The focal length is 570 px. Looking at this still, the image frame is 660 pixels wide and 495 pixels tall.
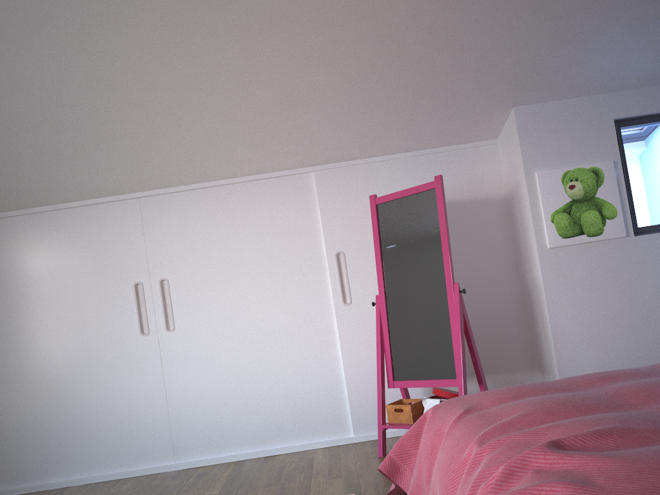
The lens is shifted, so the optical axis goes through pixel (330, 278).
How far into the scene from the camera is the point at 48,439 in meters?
3.58

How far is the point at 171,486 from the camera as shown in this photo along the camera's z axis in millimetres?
3196

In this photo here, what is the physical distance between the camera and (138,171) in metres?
3.36

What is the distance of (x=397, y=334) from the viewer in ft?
10.7

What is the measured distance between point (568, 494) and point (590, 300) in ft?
7.75

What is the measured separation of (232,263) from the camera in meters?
3.63

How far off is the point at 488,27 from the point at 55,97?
1.99m

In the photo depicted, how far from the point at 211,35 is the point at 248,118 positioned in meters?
0.65

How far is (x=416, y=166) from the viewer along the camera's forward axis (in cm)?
365

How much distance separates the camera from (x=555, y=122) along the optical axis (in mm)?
3289

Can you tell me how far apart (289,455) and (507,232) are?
6.41 ft

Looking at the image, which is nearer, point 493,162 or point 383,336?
point 383,336

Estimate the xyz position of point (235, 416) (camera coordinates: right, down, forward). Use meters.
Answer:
(-0.59, 0.87, 3.59)

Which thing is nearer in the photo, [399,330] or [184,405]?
[399,330]

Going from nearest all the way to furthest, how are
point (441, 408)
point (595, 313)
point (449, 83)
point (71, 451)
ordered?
point (441, 408), point (449, 83), point (595, 313), point (71, 451)

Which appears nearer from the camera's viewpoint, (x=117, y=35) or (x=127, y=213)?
(x=117, y=35)

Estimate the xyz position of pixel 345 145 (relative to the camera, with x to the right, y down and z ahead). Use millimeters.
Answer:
(95, -803, 3431)

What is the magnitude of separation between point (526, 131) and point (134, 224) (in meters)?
2.46

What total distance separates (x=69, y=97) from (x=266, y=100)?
0.92m

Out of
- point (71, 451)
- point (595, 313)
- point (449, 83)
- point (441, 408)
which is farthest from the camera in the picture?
point (71, 451)

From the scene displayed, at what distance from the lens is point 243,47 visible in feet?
8.11

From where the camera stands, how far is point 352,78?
281 cm

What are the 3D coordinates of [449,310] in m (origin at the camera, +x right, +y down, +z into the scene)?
(0.64, 0.17, 3.04)
